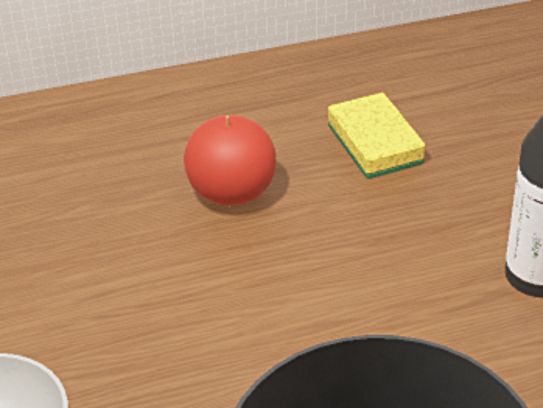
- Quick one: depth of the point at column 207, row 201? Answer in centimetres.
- 110.5 cm
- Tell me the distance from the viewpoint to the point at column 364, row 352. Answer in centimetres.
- 82.1 cm
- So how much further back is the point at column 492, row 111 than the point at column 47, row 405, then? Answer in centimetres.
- 29.3 cm
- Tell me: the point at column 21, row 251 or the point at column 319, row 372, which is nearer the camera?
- The point at column 319, row 372
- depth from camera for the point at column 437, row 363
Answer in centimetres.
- 81.4 cm
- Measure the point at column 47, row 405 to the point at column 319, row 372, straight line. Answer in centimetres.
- 21.7 cm
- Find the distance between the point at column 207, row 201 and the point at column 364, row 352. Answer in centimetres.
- 32.5 cm
